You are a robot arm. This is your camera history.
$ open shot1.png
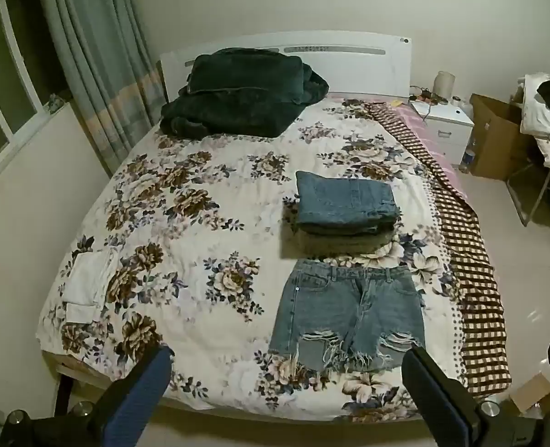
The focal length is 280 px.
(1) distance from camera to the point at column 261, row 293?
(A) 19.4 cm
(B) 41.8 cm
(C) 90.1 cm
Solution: (C)
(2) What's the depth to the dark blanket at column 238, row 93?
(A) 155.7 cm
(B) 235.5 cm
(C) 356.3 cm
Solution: (A)
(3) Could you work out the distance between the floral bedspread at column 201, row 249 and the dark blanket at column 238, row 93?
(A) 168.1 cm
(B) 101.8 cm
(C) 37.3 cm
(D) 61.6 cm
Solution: (B)
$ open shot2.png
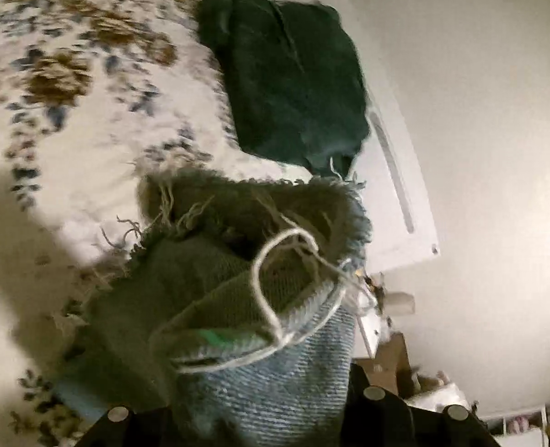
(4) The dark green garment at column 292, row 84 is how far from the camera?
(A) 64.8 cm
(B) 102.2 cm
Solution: (B)
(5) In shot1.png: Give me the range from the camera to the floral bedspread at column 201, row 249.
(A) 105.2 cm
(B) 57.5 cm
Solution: (A)
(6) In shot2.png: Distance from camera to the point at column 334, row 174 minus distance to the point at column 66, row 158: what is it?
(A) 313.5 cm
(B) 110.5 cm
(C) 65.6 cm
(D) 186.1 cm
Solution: (B)
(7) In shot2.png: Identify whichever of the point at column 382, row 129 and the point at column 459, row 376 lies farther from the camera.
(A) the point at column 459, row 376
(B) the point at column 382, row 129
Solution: (A)
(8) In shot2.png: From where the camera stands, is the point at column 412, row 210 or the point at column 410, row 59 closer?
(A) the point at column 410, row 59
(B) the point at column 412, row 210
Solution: (A)
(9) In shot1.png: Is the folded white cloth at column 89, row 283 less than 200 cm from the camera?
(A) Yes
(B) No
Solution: (A)
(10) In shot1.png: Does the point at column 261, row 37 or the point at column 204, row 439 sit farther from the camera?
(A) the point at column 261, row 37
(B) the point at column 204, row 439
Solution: (A)
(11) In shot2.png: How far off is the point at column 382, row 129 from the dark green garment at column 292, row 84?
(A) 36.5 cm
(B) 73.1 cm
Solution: (B)
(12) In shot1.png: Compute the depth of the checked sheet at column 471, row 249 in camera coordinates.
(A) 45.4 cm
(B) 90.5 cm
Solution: (B)
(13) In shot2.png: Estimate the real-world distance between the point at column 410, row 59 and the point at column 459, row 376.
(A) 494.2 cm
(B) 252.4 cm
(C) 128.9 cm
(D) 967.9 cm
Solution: (B)
